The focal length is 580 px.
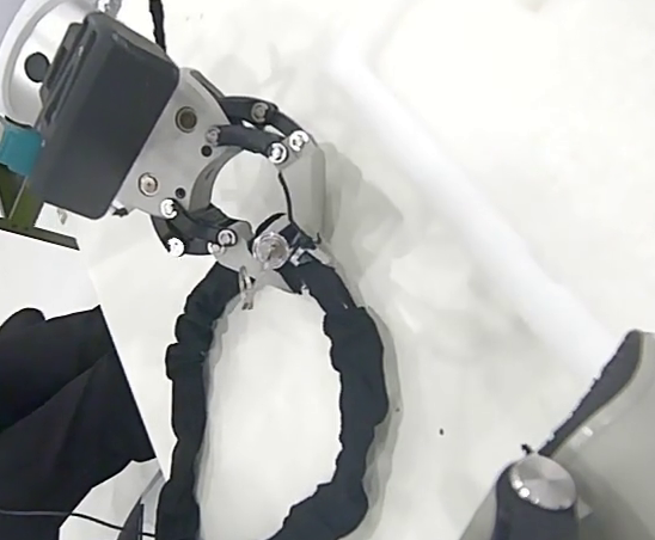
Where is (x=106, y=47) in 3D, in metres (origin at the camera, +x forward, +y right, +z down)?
(0.186, -0.075, -0.075)

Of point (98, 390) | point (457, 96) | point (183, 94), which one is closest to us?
point (457, 96)

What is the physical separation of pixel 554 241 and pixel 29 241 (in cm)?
251.0

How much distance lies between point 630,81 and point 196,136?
0.19 metres

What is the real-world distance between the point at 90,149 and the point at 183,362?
0.640 ft

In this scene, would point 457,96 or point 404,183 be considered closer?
point 457,96

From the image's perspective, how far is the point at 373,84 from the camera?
0.863ft

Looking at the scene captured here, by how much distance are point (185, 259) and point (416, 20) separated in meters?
0.24

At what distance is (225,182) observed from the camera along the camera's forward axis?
400 mm

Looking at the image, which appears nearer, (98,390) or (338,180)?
(338,180)

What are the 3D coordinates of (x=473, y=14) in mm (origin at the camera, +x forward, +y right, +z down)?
(239, 57, -101)

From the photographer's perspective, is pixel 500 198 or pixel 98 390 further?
pixel 98 390

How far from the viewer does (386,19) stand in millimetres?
267

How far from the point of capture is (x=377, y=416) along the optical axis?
26.6 cm

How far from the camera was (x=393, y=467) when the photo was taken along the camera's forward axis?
0.867 ft

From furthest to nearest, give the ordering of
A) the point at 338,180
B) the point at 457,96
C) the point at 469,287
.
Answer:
the point at 338,180, the point at 469,287, the point at 457,96

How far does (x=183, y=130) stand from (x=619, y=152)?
0.20 m

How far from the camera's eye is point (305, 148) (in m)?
0.29

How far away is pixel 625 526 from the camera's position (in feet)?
0.28

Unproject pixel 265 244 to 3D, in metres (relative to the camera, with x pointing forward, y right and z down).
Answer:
(0.299, -0.034, -0.014)

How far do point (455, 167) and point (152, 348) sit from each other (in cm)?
29.5

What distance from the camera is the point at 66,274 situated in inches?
77.09

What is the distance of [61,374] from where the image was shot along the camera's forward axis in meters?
0.77
